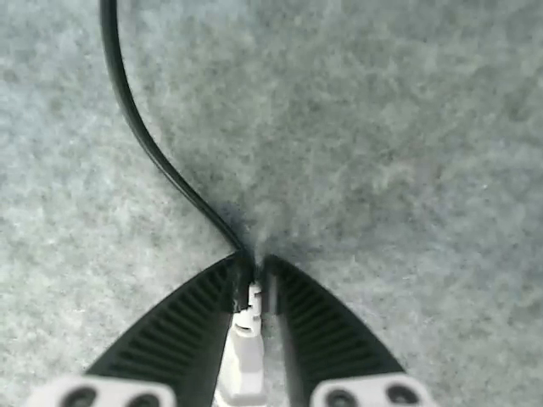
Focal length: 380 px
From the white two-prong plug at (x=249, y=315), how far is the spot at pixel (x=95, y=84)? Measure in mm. 85
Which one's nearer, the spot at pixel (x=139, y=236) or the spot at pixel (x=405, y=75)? spot at pixel (x=405, y=75)
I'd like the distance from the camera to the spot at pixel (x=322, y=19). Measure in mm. 97
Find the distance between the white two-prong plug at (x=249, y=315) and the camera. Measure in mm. 121
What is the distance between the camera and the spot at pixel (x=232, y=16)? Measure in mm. 102
